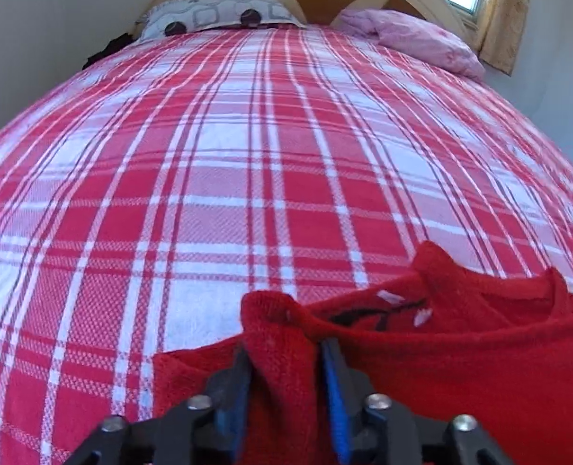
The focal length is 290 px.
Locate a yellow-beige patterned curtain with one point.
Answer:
(504, 13)

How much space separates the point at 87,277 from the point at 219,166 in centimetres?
12.2

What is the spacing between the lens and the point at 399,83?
1.632ft

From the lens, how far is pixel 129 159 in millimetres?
221

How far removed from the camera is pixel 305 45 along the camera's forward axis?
656mm

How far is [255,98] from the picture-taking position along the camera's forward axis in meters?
0.319

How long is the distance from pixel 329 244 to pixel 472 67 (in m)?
1.293

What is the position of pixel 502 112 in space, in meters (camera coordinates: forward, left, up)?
(0.608, -0.603, 0.368)

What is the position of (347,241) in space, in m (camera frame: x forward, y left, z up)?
(0.174, -0.037, -0.005)

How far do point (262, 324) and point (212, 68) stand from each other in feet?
1.575

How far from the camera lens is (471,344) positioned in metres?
0.125

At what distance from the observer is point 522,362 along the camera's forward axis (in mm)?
122

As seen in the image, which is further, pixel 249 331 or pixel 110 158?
pixel 110 158

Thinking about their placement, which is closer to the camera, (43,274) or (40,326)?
(40,326)

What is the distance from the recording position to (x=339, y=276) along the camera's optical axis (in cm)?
15.6

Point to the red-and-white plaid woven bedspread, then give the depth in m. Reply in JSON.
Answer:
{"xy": [217, 179], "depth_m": 0.202}

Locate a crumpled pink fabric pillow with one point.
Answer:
[416, 39]

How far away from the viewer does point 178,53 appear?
1.858 feet

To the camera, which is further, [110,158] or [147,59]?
[147,59]

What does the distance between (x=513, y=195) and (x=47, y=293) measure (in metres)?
0.438
